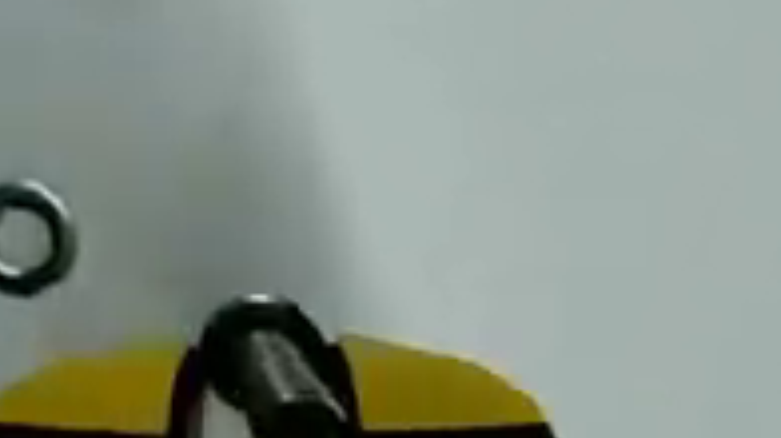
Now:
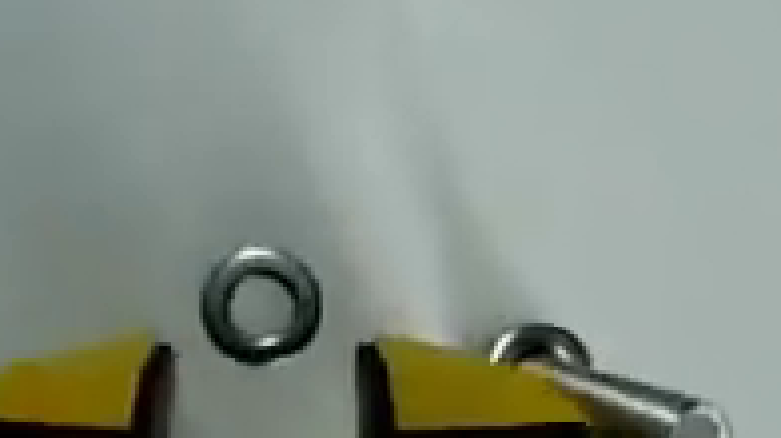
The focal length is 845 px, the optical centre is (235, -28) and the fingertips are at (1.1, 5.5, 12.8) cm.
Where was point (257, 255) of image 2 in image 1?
[18, 187]
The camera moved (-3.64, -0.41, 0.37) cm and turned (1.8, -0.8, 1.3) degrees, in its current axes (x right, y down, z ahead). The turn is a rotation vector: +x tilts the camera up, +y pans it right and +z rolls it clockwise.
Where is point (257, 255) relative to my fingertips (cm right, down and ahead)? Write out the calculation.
In image 1: (18, 187)
Lens distortion: small
With the camera's turn undone = (18, 187) rotated by (-1.8, 0.8, -1.3) degrees = (34, 219)
Shift in x = 34 - 257 = -223 px
Pixels from centre = 34 - 235 = -201 px
Depth = (focal length * move right - pixels from centre * move ahead) / shift = (845 * (-3.64) - (-201) * 0.37) / (-223) = (-3075.8 - (-74.37)) / (-223) = -3001.43 / (-223) = 13.5 cm
Right of the camera ≈ 0.4 cm
Down from the camera ≈ 4.7 cm
Offset = (right, down, depth) - fingertips = (0.4, 4.7, 13.5) - (1.1, 5.5, 12.8) = (-0.7, -0.8, 0.7) cm
Between the fingers? maybe
